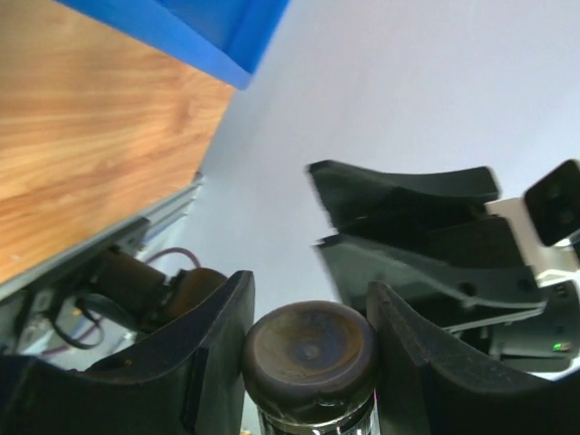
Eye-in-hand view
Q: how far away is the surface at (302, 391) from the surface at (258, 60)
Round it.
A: 19 centimetres
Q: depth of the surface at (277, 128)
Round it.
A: 68 centimetres
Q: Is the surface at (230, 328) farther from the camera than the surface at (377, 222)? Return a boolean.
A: False
